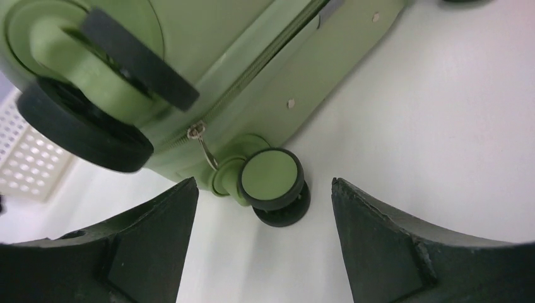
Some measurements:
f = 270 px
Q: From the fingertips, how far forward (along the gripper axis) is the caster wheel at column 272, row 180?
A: 1.4 in
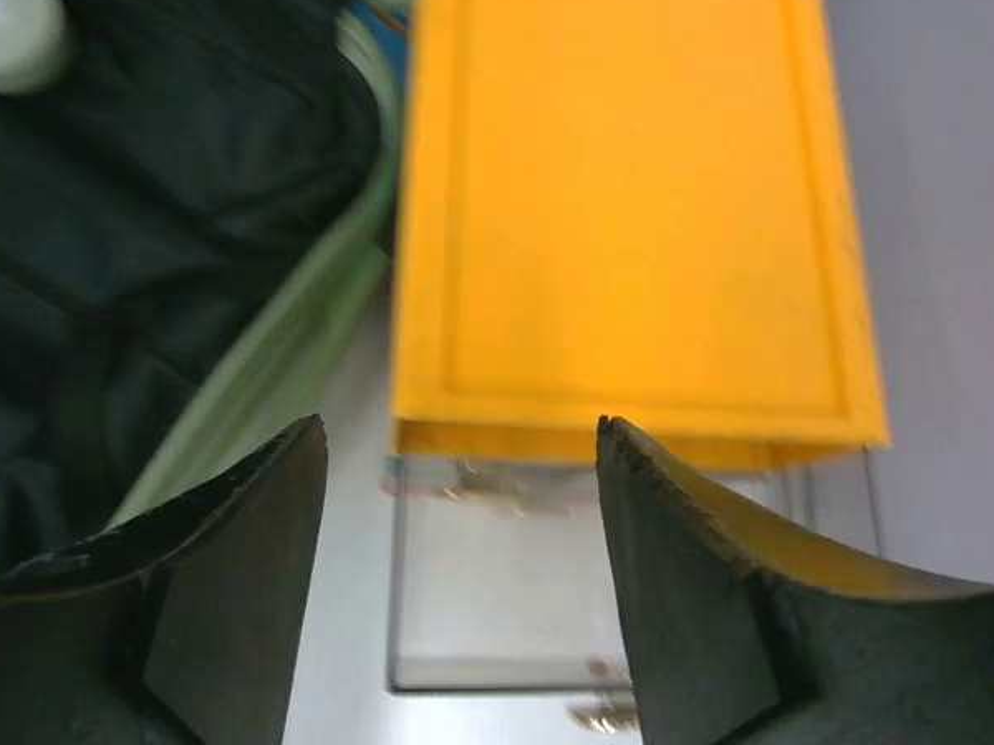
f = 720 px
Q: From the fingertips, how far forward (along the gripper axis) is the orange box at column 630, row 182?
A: 4.9 in
